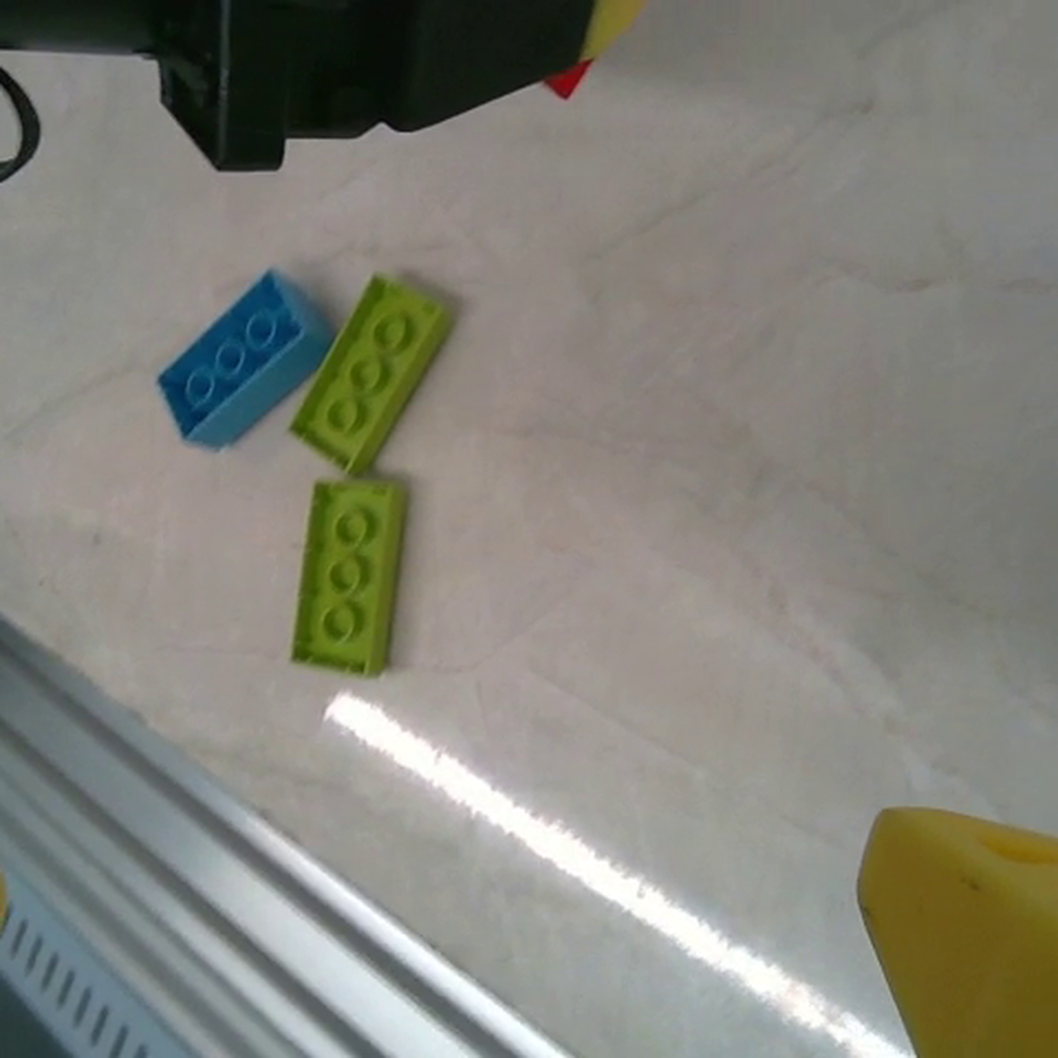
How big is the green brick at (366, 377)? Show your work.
Physical span ≈ 6.3 cm
Endpoints: (324, 452), (416, 293)
Span in pixels = √((416 − 324)² + (452 − 293)²) = 184 px
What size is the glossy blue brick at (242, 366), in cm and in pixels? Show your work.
Physical span ≈ 6.7 cm
Endpoints: (178, 428), (309, 304)
Span in pixels = √((309 − 178)² + (428 − 304)²) = 180 px
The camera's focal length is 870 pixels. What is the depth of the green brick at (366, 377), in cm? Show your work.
Depth = focal length × physical span / span in pixels = 870 × 6.3 / 184 = 29.8 cm
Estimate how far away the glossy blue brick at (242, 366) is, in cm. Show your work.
Depth = focal length × physical span / span in pixels = 870 × 6.7 / 180 = 32.4 cm
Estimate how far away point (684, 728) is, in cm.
24.4
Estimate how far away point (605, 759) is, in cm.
25.4
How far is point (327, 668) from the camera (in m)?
0.287
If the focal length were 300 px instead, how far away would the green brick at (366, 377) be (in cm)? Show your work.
Depth = focal length × physical span / span in pixels = 300 × 6.3 / 184 = 10.3 cm
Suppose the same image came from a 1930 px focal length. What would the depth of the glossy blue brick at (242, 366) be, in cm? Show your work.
Depth = focal length × physical span / span in pixels = 1930 × 6.7 / 180 = 71.8 cm
